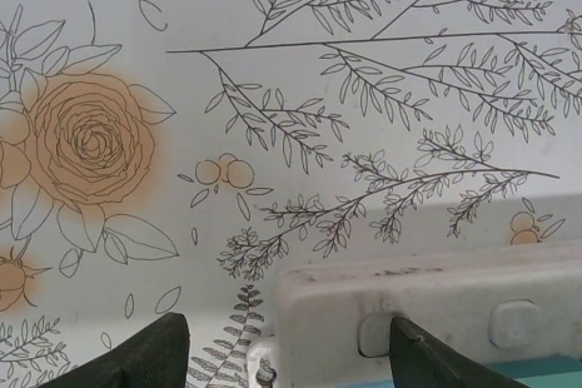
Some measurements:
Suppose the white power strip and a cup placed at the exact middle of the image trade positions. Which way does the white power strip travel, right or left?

left

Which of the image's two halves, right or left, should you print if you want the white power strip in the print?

right

